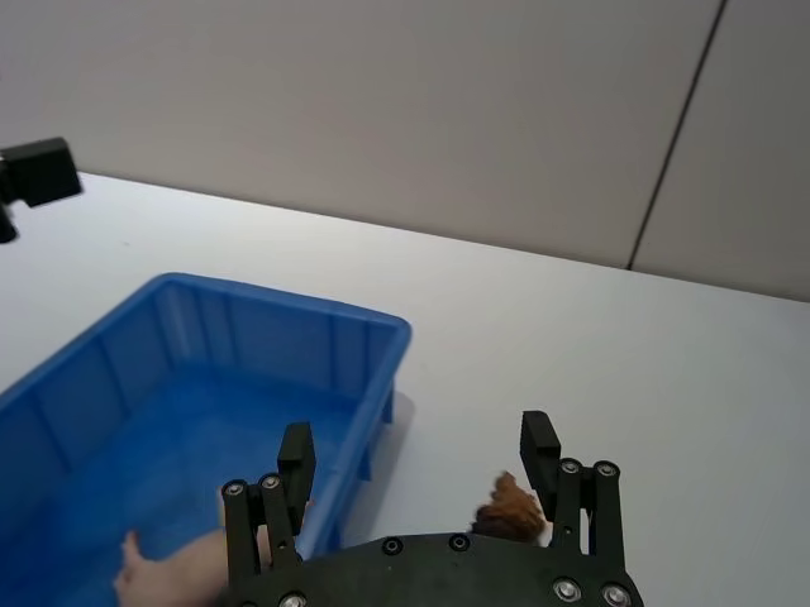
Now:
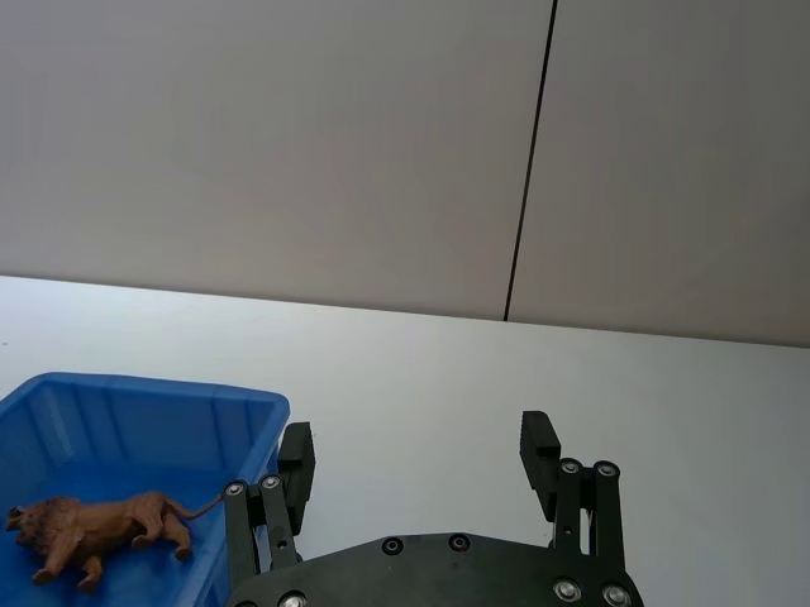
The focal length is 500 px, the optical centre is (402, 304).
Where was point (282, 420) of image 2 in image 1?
[404, 348]
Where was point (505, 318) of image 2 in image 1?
[629, 266]
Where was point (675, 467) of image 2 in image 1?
out of view
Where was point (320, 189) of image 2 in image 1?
[444, 106]
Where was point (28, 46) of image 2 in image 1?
out of view
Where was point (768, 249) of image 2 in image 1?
out of view
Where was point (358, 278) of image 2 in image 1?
[472, 209]
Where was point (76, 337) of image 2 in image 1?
[190, 243]
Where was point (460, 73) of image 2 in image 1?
out of view
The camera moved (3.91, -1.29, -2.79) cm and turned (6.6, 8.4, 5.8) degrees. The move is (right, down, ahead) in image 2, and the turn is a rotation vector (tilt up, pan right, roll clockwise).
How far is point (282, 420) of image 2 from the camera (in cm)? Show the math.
In image 1: (404, 348)
Lens distortion: small
With the camera's turn undone = (404, 348) rotated by (-6.6, -8.4, -5.8) degrees = (337, 411)
Shift in x = 337 - 282 = 55 px
Pixels from centre = 337 - 402 = -65 px
Depth = (focal length · move right - pixels from centre · move ahead) / shift = (500 · 3.91 - (-65) · (-2.79)) / 55 = (1955 - 181.35) / 55 = 1773.65 / 55 = 32.2 cm
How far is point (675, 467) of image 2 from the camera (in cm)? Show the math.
In image 1: out of view, so can't triangulate
Depth ≈ 39.1 cm
